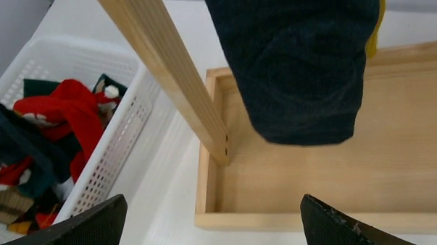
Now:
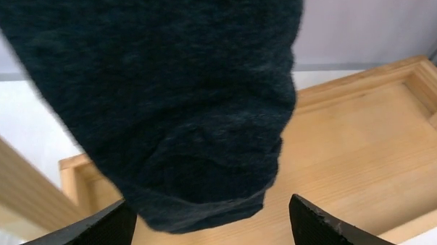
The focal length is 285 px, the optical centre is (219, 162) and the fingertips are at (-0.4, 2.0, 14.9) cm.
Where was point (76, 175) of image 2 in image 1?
[216, 83]
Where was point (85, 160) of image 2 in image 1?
[225, 73]
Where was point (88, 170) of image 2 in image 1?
[225, 83]
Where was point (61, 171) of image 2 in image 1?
[207, 77]
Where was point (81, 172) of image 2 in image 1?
[220, 83]
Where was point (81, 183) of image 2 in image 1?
[219, 92]
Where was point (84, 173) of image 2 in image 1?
[222, 84]
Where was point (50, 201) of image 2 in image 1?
[196, 89]
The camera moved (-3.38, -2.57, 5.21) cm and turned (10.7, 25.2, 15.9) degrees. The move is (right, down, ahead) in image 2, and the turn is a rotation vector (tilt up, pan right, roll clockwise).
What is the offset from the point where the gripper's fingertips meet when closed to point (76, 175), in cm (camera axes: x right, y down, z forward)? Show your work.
Match in image 1: (216, 83)
Lens distortion: small
Corrected for the turn = (216, 83) rotated by (-10.7, -25.2, -15.9) degrees = (68, 155)
Parallax in y = 155 - 175 = -20 px
Pixels from centre = 155 - 162 = -7 px
Depth = (focal length * move down - pixels from centre * move ahead) / parallax = (285 * (-2.57) - (-7) * 5.21) / (-20) = (-732.45 - (-36.47)) / (-20) = -695.98 / (-20) = 34.8 cm
Right of the camera = (x - centre x) * depth / focal length = (76 - 219) * 34.8 / 285 = -17.5 cm
Down from the camera = (y - centre y) * depth / focal length = (175 - 162) * 34.8 / 285 = 1.6 cm
From the fingertips = (right, down, depth) - fingertips = (-17.5, 1.6, 34.8) - (-0.4, 2.0, 14.9) = (-17.1, -0.4, 19.9) cm
Would closing now pinch that exact spot? no
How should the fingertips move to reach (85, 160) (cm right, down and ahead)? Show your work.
Match in image 1: (225, 73)
Lens distortion: small, but the parallax is too slight for a reliable depth
Depth ~ 34.4 cm
Right of the camera = (x - centre x) * depth / focal length = (85 - 219) * 34.4 / 285 = -16.2 cm
Down from the camera = (y - centre y) * depth / focal length = (160 - 162) * 34.4 / 285 = -0.2 cm
From the fingertips = (right, down, depth) - fingertips = (-16.2, -0.2, 34.4) - (-0.4, 2.0, 14.9) = (-15.8, -2.2, 19.5) cm
Would closing now pinch that exact spot? no
